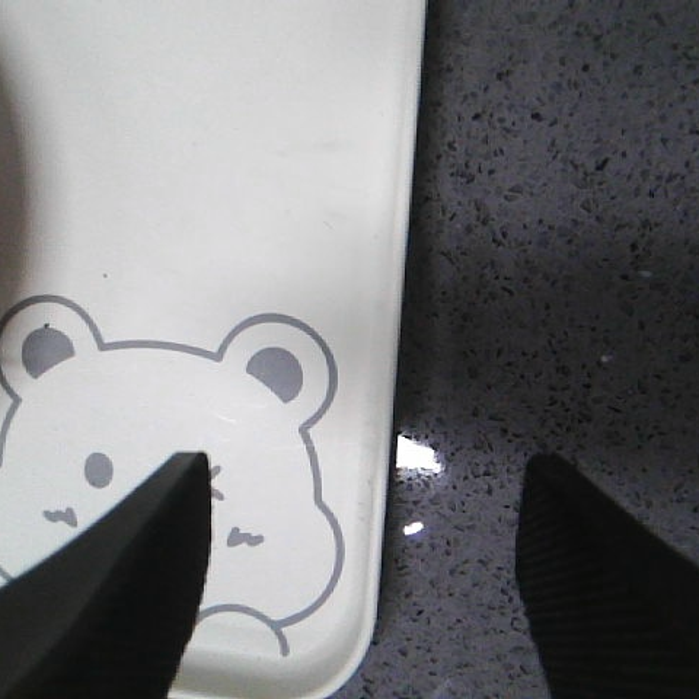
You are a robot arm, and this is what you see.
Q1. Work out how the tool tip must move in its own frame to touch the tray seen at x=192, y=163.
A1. The gripper should go 4.8 cm to the left, 4.0 cm up and 10.5 cm forward.

